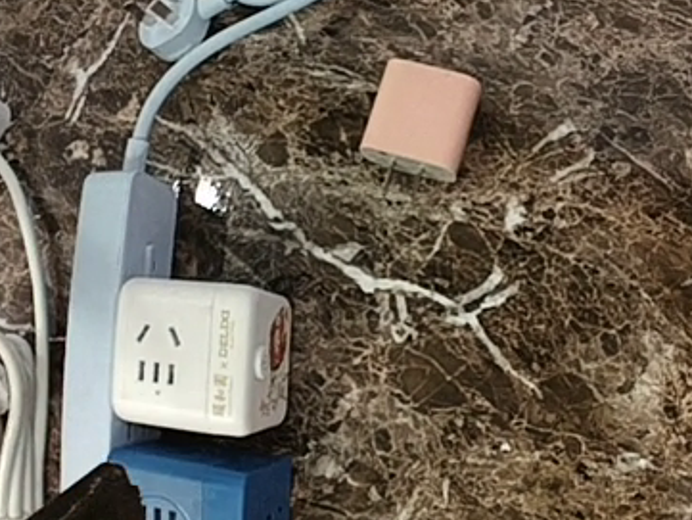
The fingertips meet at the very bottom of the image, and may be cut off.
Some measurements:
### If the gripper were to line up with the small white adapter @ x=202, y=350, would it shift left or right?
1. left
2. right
1

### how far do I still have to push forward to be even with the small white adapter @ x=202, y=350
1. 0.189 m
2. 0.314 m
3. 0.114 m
3

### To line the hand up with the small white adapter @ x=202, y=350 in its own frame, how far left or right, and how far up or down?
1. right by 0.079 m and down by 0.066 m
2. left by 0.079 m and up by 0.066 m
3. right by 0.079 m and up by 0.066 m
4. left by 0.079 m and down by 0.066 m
4

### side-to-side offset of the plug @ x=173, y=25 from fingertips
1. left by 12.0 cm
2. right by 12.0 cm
1

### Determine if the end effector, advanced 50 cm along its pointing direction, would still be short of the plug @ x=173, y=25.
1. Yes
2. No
2

